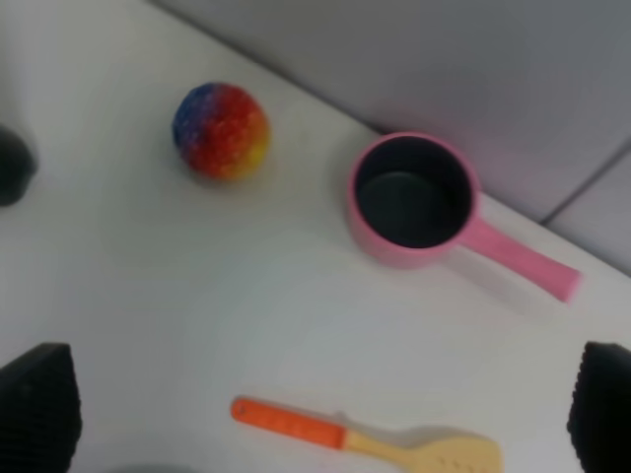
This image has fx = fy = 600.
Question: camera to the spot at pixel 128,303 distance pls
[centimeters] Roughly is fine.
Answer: It's 42 cm away.

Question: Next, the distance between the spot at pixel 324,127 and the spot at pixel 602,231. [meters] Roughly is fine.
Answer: Roughly 0.21 m.

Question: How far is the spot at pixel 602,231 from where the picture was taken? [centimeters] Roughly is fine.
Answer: Somewhere near 40 cm.

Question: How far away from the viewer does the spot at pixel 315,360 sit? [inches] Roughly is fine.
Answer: The camera is 16 in from the spot at pixel 315,360.

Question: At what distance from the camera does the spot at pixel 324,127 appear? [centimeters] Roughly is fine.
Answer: 47 cm or so.

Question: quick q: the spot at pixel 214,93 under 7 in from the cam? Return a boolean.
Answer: false

